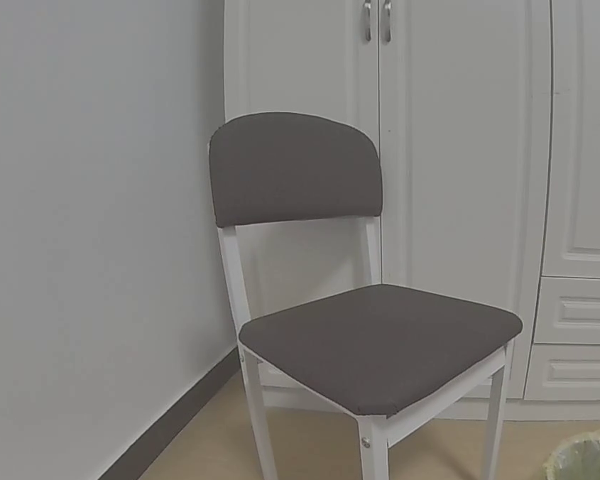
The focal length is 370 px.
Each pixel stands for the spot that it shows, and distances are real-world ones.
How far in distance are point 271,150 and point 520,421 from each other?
96.0cm

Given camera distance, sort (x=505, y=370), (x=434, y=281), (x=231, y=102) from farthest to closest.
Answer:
(x=231, y=102) > (x=434, y=281) > (x=505, y=370)

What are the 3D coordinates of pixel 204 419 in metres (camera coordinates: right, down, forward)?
(-0.325, 0.544, 1.087)

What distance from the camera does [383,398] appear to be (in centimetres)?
36.7

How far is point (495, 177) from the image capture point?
777mm

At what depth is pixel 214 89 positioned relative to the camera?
1347 millimetres

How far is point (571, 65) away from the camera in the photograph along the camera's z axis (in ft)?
2.22

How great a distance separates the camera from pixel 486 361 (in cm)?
51.2

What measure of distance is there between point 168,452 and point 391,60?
116.3 cm

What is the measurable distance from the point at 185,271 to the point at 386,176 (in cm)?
68.4

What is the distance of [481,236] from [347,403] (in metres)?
0.60

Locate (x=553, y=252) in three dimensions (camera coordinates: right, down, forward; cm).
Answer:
(59.7, 0.8, 74.8)

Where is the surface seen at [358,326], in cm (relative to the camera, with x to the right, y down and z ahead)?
(9.2, 13.8, 57.6)

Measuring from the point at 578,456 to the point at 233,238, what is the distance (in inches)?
28.25

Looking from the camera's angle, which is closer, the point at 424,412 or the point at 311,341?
the point at 424,412

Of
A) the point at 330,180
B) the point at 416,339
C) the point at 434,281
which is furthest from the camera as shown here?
the point at 434,281

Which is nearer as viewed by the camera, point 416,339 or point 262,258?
point 416,339

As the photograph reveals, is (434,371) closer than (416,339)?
Yes

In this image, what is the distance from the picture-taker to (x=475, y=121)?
77.7cm

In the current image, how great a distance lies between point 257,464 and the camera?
84.6 cm

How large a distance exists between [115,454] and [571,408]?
48.86 inches

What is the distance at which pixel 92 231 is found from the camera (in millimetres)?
852

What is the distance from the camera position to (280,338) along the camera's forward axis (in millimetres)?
567
